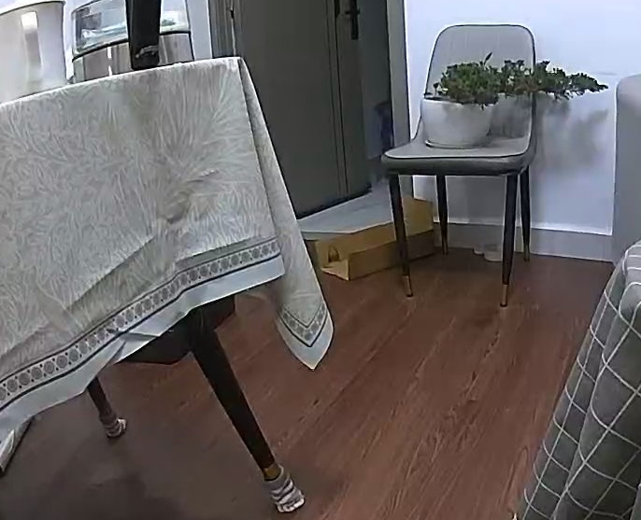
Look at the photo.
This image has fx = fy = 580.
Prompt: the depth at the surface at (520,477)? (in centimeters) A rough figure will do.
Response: The estimated depth of the surface at (520,477) from the camera is 90 cm.

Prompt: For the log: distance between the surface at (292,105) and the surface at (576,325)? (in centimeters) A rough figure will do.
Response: Taking depth into account, the surface at (292,105) and the surface at (576,325) are 180 cm apart.

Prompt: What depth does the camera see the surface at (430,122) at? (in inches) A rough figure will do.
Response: The surface at (430,122) has a depth from the camera of 65 in.

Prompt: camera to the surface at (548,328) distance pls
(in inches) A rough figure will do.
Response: From the lens, the surface at (548,328) is about 55 in away.

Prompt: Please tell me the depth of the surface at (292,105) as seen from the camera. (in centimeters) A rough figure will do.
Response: The surface at (292,105) sits 272 cm from the camera.

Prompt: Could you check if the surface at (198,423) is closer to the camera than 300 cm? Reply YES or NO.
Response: YES.

